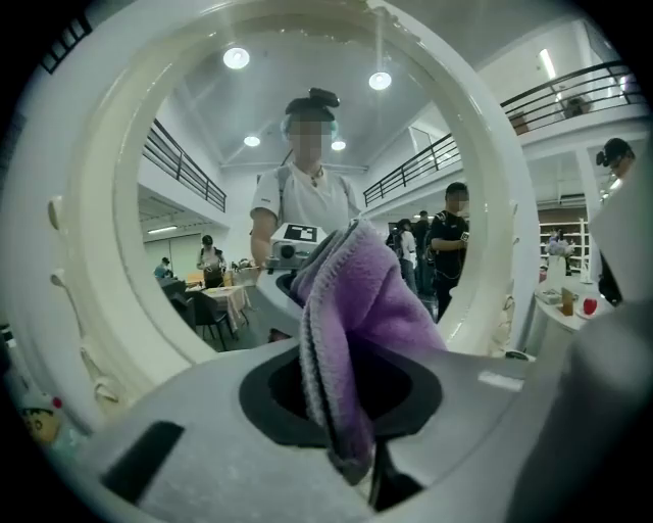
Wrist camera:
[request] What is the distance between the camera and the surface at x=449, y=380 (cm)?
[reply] Roughly 4.3 centimeters.
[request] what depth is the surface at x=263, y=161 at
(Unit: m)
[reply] Around 5.022 meters.
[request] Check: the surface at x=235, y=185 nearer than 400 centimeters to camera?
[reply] nope
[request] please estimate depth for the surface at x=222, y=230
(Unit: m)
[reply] I'd say 4.852 meters.
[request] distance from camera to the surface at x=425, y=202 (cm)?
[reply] 408.1 centimeters or so.
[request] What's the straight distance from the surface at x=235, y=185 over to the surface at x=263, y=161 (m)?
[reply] Straight line: 1.394 meters.
